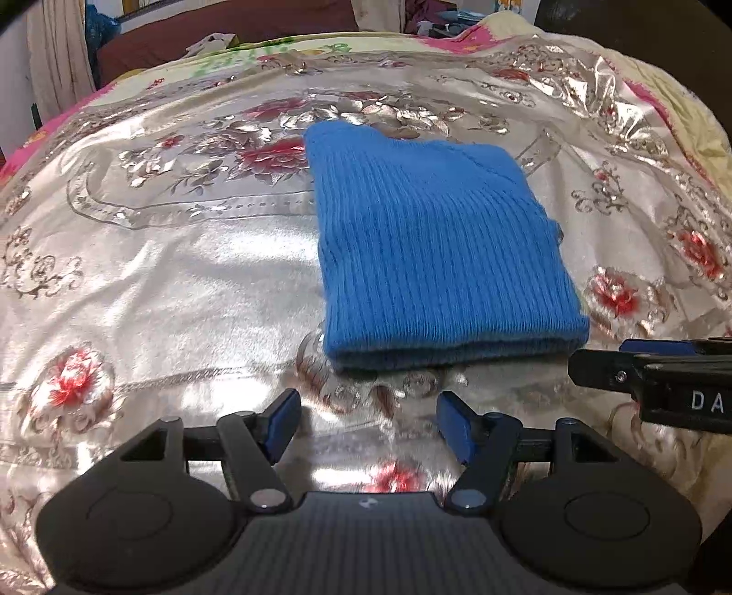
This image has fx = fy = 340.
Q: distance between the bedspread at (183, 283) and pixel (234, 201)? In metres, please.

0.096 m

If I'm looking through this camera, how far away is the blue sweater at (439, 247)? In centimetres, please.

18.2 cm

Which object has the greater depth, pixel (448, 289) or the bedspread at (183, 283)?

The bedspread at (183, 283)

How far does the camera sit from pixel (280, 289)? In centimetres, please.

21.4 cm

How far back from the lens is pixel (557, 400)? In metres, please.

0.167 m

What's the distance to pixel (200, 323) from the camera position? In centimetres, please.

19.7 cm

